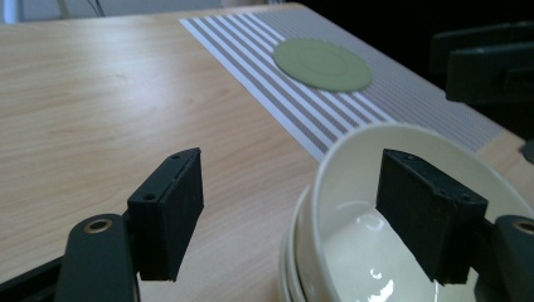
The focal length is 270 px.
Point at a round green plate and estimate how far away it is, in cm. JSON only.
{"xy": [319, 63], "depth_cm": 43.2}
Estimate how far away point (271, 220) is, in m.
0.232
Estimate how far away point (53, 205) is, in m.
0.210
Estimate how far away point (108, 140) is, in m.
0.263
